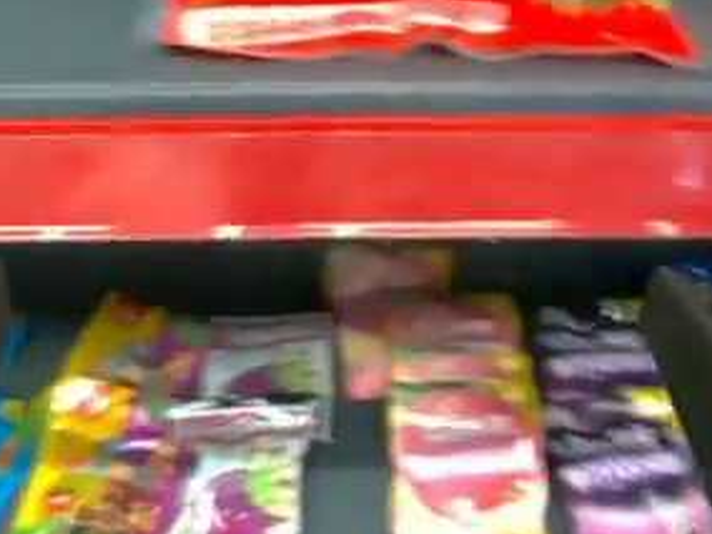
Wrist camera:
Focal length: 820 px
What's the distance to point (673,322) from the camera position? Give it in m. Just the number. 0.130
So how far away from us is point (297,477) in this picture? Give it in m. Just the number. 0.595
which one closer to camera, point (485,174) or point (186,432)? point (485,174)
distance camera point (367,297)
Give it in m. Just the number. 0.735
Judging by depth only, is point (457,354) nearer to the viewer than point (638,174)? nope
